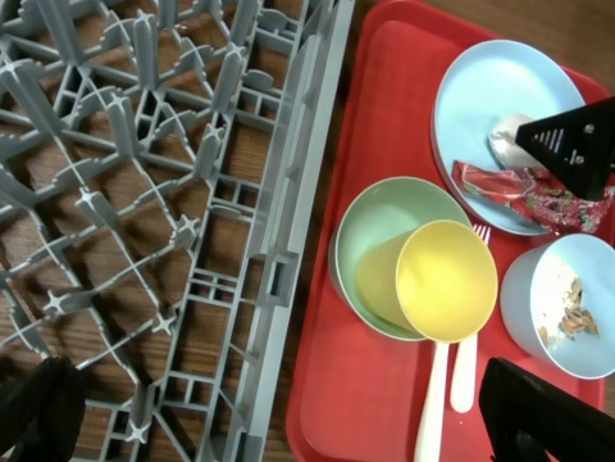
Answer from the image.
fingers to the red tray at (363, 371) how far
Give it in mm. around 258 millimetres
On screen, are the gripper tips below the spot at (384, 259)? yep
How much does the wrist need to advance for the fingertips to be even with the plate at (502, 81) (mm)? around 358 millimetres
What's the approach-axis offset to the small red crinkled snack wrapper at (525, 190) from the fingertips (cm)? around 27.4 centimetres
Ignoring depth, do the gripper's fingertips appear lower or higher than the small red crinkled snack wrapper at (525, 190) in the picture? lower
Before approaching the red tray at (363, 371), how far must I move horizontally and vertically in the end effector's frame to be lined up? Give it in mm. 65 millimetres right and 174 millimetres down
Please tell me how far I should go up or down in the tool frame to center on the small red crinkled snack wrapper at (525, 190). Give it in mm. 55 millimetres down
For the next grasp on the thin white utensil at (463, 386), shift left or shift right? right
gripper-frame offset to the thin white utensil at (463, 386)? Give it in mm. 152 millimetres right, 196 millimetres down and 184 millimetres forward
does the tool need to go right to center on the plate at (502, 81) yep
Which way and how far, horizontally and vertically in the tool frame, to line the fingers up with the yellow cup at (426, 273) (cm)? 11.1 centimetres right and 9.8 centimetres down
